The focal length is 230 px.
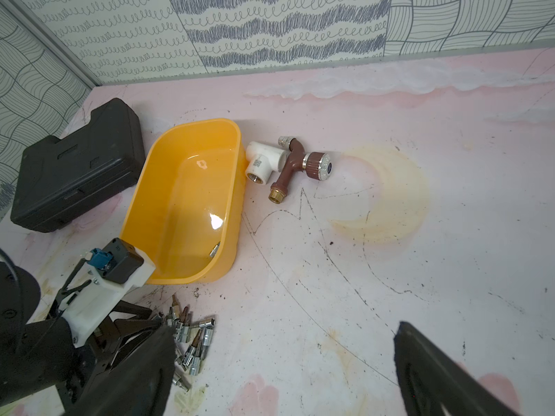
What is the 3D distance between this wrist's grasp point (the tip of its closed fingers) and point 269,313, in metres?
0.220

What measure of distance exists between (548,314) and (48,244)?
2.443ft

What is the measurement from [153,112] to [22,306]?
18.90 inches

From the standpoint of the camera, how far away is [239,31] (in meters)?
0.480

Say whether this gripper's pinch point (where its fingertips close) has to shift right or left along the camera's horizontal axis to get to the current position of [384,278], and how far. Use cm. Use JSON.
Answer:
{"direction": "right", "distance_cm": 12.9}

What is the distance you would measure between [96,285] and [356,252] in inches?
11.53

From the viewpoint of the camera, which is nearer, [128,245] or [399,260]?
[128,245]

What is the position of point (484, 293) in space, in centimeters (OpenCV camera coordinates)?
(22.6, 8.7, 25.2)

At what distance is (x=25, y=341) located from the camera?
20.6 cm

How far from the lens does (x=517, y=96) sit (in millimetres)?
335

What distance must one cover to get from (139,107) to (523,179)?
28.89 inches

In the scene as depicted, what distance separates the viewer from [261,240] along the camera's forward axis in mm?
346

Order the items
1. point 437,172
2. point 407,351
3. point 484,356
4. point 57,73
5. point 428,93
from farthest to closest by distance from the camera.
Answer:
point 57,73 → point 428,93 → point 437,172 → point 484,356 → point 407,351

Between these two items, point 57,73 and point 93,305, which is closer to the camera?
point 93,305

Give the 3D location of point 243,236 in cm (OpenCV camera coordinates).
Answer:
(-5.1, 4.0, 35.6)

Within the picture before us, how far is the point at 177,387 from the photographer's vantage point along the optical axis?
0.294 metres

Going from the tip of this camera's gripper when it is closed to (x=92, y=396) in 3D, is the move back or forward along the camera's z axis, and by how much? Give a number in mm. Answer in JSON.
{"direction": "back", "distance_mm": 32}

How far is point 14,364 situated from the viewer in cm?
19.4

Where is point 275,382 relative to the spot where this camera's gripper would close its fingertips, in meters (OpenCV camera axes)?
(-0.004, 0.137, 0.173)

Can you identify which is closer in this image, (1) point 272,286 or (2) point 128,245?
(2) point 128,245

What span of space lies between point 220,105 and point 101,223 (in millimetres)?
315

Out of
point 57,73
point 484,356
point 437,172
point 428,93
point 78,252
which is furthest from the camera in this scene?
point 57,73

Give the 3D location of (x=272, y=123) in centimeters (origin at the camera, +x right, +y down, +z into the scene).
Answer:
(-0.9, -15.0, 43.8)

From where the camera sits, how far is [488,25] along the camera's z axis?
0.379m

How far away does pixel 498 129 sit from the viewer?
12.67 inches

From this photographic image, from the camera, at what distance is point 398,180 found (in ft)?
1.082

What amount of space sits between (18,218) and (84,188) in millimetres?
118
